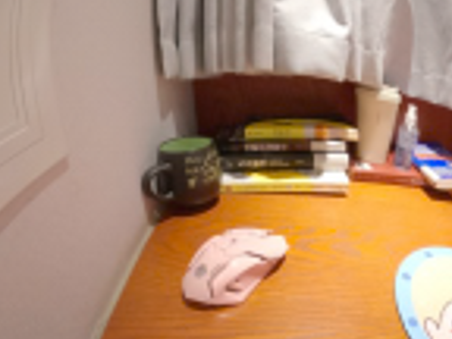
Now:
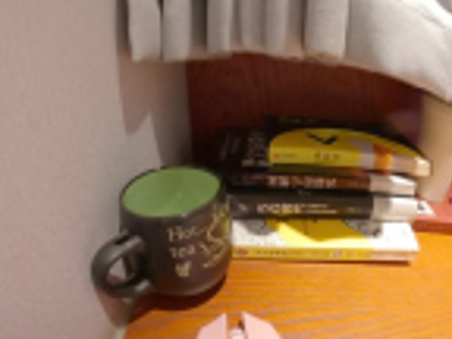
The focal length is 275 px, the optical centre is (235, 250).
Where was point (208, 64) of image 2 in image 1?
[208, 81]
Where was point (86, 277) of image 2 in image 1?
[137, 188]
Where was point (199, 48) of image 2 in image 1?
[200, 71]
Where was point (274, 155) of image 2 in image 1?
[248, 133]
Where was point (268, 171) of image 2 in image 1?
[244, 142]
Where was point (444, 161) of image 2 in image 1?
[374, 130]
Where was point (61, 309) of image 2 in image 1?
[127, 189]
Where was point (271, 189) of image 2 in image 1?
[246, 152]
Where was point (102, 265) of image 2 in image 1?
[149, 175]
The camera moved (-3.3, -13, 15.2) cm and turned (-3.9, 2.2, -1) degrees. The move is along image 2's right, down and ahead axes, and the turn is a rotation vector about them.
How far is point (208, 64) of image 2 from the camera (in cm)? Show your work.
In image 1: (208, 81)
Lens distortion: too large to triangulate
Estimated depth: about 33.3 cm
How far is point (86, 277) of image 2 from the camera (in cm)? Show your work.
In image 1: (137, 188)
Lens distortion: too large to triangulate
Estimated depth: about 16.9 cm
